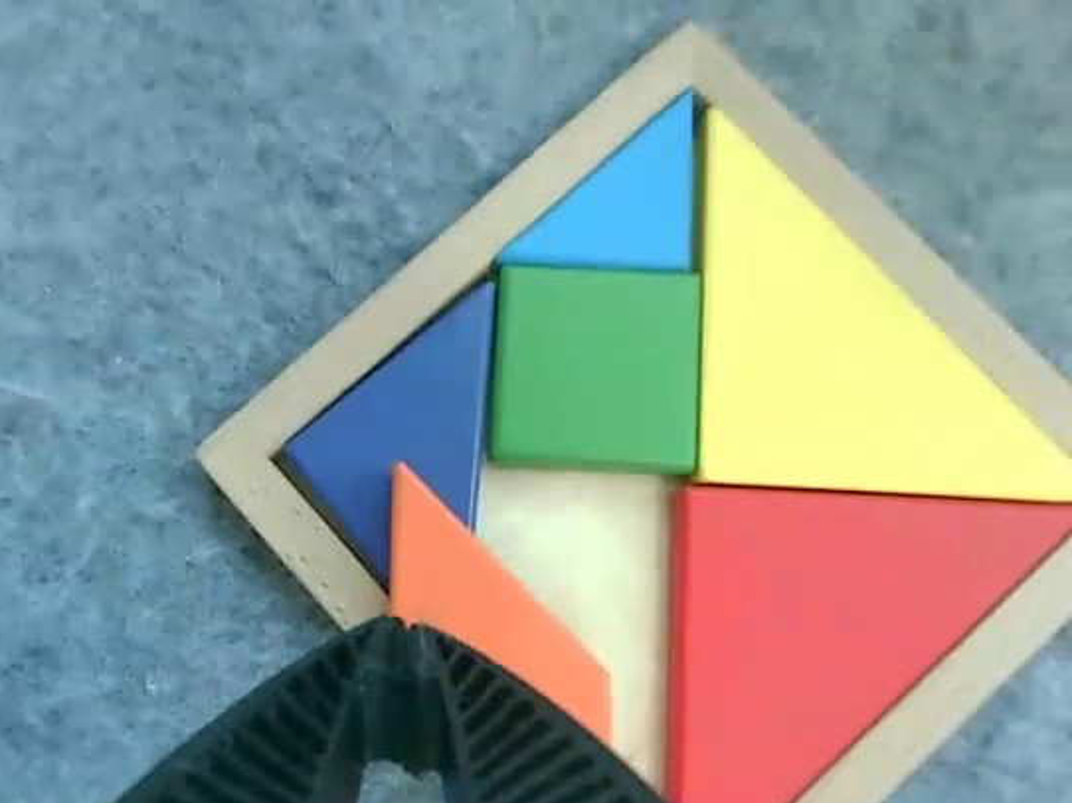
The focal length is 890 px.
Q1. Measuring horizontal pixel position from the image's left edge, is the blue triangle near x=420, y=410 farther from that edge than the green square?
A1. no

Q2. To widen the gap between the yellow triangle near x=837, y=386 and the blue triangle near x=420, y=410, which way in the picture should the yellow triangle near x=837, y=386 be slid, right or left?
A2. right

Q3. Listing them left to right as the camera sees them, which should I name first, the yellow triangle near x=837, y=386 or the green square?
A3. the green square

